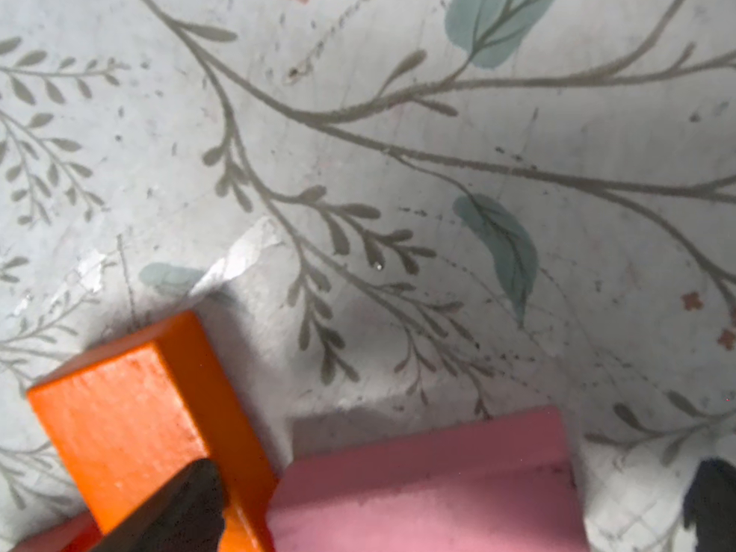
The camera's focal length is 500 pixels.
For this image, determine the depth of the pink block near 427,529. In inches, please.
Approx. 4 in
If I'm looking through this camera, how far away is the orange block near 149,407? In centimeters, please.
Approx. 11 cm
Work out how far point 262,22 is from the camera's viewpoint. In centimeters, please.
Approx. 9 cm
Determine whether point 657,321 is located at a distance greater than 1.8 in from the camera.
Yes
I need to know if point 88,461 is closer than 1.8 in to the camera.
No
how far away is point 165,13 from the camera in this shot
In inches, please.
Approx. 4 in
